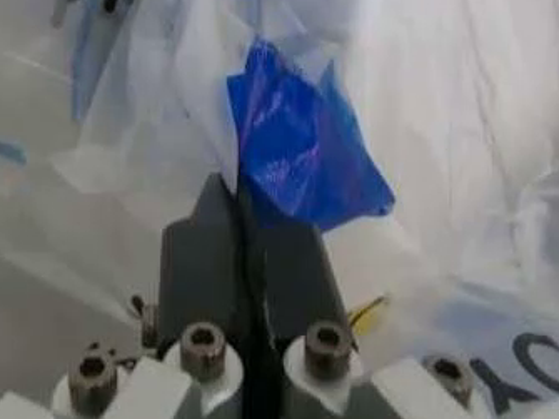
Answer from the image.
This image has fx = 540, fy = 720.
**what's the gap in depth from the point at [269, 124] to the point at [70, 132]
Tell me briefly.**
Roughly 13.2 centimeters farther from the camera.

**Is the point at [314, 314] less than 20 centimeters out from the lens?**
Yes

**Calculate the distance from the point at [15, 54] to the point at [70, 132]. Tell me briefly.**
About 4.2 centimeters, straight-line.

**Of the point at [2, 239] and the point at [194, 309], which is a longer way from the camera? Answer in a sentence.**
The point at [2, 239] is deeper.

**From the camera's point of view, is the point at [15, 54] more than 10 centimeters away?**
Yes

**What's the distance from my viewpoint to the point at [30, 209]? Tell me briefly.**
About 27.3 centimeters from the camera.

